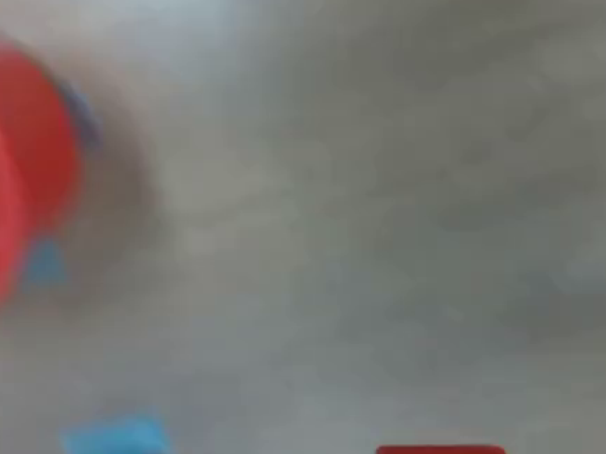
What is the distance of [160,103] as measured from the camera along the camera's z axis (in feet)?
1.028

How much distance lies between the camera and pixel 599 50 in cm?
29.3

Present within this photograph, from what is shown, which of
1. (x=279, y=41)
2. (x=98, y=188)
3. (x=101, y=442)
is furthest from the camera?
(x=101, y=442)

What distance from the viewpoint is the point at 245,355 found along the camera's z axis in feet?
1.113

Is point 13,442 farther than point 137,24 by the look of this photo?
Yes

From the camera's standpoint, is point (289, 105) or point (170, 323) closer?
point (289, 105)

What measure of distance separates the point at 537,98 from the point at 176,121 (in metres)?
0.129

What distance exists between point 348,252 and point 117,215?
9.0 centimetres

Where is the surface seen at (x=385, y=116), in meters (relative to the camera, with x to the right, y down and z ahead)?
(0.029, -0.040, 0.306)

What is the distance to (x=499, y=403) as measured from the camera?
333mm

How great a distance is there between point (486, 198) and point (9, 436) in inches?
8.73

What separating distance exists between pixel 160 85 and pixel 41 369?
130 millimetres

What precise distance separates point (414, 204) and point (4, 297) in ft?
0.552

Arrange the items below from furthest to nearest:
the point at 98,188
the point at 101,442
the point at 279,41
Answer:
the point at 101,442 > the point at 98,188 > the point at 279,41

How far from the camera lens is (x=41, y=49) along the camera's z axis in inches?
12.29

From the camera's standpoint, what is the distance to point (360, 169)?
1.026 ft

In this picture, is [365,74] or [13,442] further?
[13,442]

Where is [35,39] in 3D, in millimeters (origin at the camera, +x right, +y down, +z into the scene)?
(-98, -69, 311)

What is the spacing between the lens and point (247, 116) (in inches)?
12.25

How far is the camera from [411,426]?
13.38 inches

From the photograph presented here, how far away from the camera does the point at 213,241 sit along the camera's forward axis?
32.7 cm

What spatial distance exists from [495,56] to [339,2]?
57 millimetres

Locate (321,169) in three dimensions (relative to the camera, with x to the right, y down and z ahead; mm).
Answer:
(7, -21, 314)
